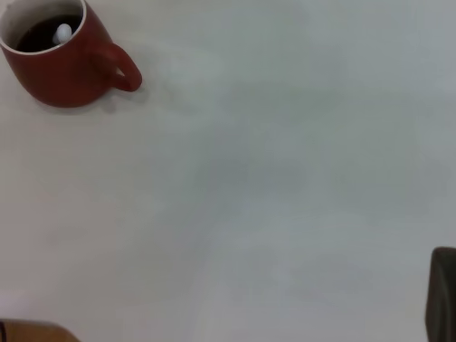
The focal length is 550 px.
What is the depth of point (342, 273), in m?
0.476
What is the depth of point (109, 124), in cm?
54.5
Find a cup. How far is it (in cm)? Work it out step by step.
Pixel: (59, 72)
Opposite edges: (23, 86), (102, 23)
Size in the image = √((102 − 23)² + (86 − 23)²) = 101 px
Real size ≈ 9.8 cm
Distance from the camera = focal length × real size / size in the image = 550 × 9.8 / 101 = 53.4 cm
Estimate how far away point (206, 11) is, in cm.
61.5
